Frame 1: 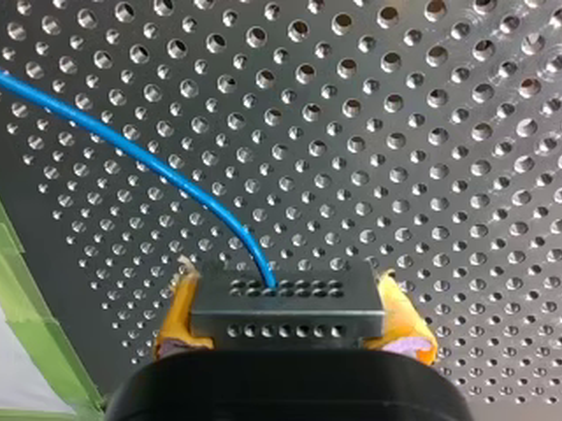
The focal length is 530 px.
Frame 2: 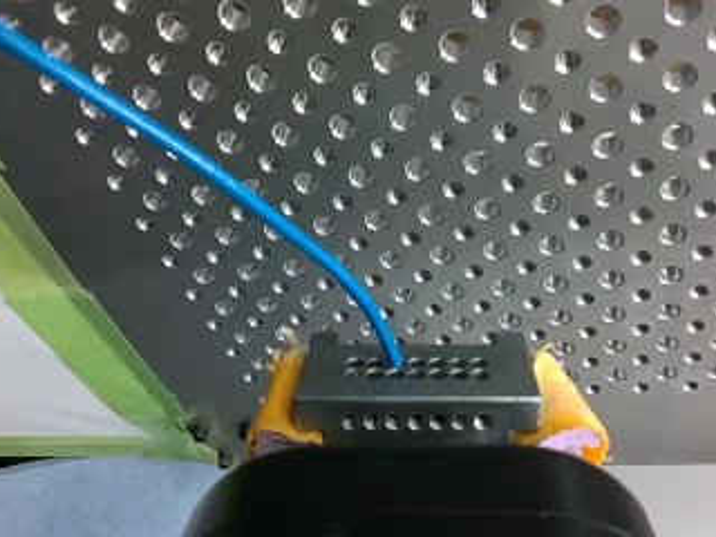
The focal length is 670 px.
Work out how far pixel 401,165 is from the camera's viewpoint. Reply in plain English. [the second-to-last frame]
The estimated depth of pixel 401,165 from the camera is 0.277 meters.
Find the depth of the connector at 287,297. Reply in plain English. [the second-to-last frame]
The range from the camera to the connector at 287,297 is 0.117 meters.
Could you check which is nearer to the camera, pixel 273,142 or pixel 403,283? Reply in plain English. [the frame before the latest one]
When pixel 273,142 and pixel 403,283 are compared by distance to the camera, the closer is pixel 273,142.
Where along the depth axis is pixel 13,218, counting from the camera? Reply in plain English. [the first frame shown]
Looking through the camera, pixel 13,218 is about 0.342 meters away.
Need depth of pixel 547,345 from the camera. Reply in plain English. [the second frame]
From where the picture was taken, pixel 547,345 is about 0.279 meters away.
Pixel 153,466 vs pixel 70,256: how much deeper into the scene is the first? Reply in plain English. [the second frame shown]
The camera's distance to pixel 153,466 is greater than its distance to pixel 70,256 by 0.159 meters.
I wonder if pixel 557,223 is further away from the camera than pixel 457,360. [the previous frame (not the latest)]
no
